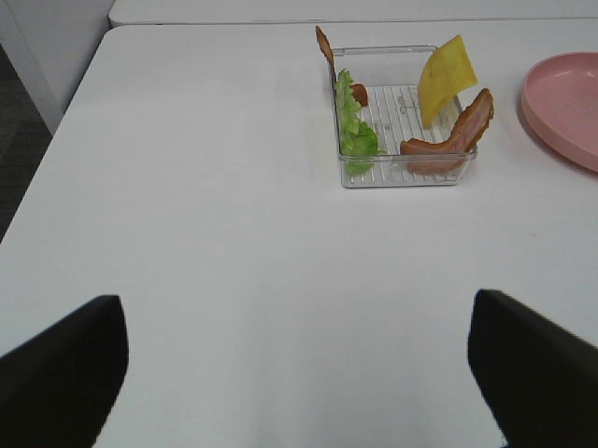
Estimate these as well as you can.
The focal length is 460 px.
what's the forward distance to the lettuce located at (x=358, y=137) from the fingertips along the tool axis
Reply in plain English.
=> The along-axis distance from the fingertips to the lettuce located at (x=358, y=137) works out to 368 mm.
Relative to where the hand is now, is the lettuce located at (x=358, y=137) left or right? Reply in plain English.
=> Compared with the jaws, the lettuce located at (x=358, y=137) is off to the right.
